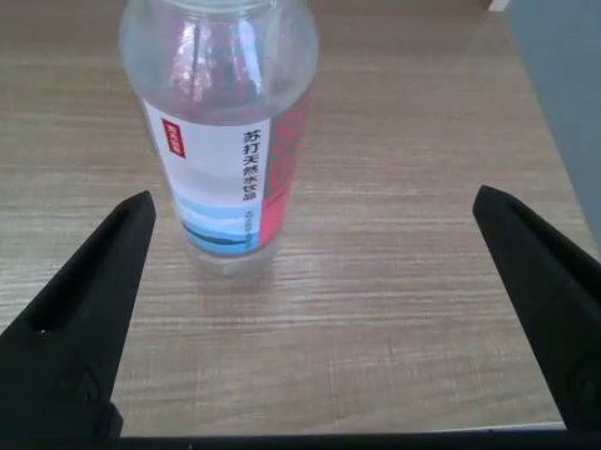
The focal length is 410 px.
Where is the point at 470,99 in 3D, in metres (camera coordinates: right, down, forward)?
(0.133, -0.100, 0.328)

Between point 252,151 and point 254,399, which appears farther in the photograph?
point 254,399

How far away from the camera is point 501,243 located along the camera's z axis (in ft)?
0.36

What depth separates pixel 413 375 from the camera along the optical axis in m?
0.23

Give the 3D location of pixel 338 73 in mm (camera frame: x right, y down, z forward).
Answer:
(29, -120, 321)

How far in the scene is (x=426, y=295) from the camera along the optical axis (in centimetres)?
25.5

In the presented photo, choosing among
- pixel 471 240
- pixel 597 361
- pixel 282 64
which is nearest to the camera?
pixel 597 361

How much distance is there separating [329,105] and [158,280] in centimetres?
17.6

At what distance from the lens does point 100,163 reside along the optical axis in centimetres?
25.9

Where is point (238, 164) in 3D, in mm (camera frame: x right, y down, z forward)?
(-20, -19, 126)

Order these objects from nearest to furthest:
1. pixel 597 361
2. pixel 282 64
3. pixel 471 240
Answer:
pixel 597 361
pixel 282 64
pixel 471 240

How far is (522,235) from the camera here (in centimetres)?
10.0

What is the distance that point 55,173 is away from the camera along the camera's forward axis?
250 millimetres

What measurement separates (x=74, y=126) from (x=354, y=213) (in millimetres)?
198

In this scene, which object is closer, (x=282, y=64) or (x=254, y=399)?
(x=282, y=64)

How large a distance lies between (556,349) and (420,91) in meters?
0.27

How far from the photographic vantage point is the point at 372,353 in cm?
23.6

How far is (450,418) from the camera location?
22.8cm

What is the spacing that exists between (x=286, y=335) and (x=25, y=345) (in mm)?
174

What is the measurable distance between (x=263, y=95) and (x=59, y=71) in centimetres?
25.4

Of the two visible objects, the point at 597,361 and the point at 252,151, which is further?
the point at 252,151

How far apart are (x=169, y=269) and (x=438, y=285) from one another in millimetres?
166

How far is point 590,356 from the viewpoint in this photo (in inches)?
3.11
